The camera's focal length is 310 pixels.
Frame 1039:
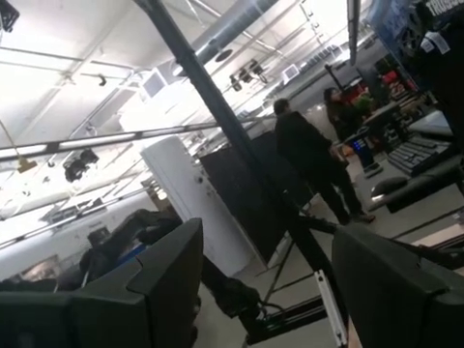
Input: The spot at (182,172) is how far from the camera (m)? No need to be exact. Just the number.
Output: 4.8
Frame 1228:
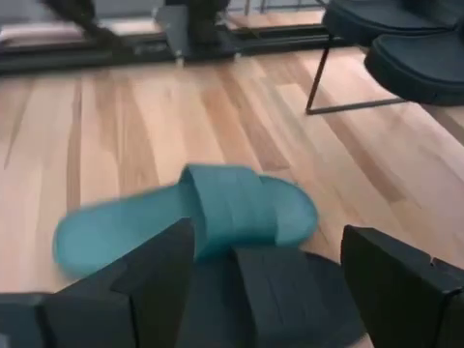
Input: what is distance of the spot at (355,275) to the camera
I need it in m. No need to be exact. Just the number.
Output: 0.1
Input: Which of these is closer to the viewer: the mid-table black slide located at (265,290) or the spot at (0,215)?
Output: mid-table black slide located at (265,290)
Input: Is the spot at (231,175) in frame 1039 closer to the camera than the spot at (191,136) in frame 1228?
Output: nope
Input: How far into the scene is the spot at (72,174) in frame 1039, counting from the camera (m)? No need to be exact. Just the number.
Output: 4.9
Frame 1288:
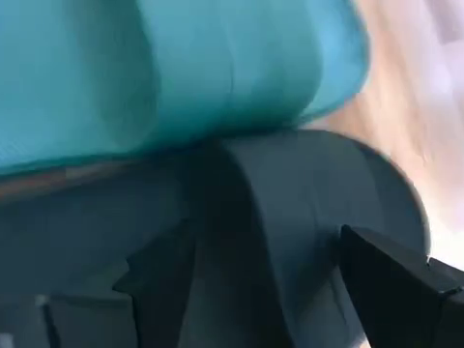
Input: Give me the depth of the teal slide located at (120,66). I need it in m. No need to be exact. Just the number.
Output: 0.1
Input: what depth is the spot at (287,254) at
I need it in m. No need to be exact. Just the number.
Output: 0.1
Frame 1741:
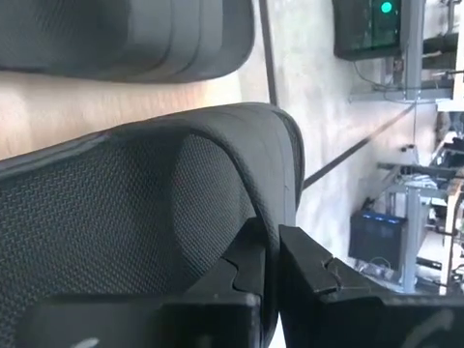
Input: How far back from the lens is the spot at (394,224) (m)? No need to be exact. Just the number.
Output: 2.9
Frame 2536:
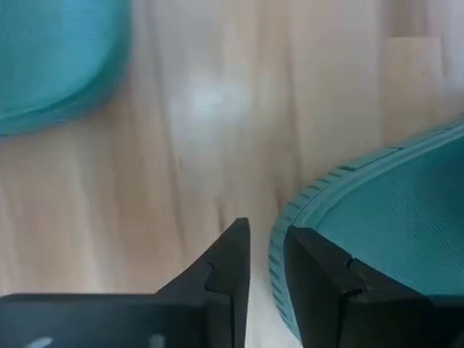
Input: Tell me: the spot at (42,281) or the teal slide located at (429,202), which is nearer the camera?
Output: spot at (42,281)
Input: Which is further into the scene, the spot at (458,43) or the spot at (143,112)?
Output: spot at (458,43)
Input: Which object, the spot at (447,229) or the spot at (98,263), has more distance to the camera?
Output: spot at (447,229)
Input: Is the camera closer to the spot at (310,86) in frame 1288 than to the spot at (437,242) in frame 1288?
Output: yep
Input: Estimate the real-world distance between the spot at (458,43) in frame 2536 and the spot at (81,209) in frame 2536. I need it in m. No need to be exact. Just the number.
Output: 0.2
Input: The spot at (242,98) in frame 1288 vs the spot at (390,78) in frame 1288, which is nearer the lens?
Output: spot at (242,98) in frame 1288
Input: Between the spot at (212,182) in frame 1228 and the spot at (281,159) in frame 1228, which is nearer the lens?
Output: spot at (212,182) in frame 1228
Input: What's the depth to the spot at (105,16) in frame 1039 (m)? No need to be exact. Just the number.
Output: 3.0
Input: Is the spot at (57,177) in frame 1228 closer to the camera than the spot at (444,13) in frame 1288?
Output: nope
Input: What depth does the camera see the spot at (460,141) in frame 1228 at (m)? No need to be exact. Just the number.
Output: 0.3
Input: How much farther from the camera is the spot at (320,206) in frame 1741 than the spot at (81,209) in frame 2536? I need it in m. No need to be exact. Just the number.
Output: 2.4
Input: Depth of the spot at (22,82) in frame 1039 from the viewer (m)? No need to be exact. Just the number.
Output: 3.0
